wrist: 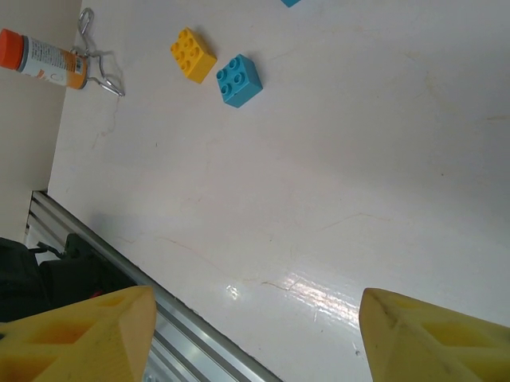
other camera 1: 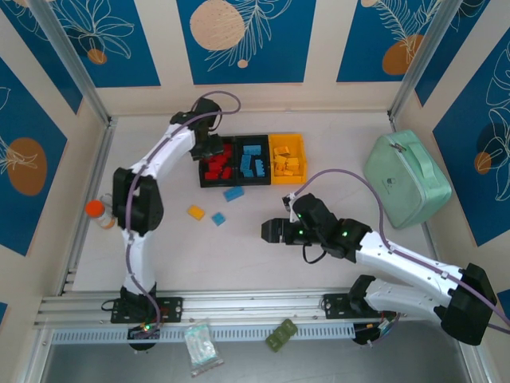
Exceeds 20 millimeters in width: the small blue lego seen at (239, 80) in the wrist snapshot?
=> Yes.
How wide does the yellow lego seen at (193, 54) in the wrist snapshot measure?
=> 36 millimeters.
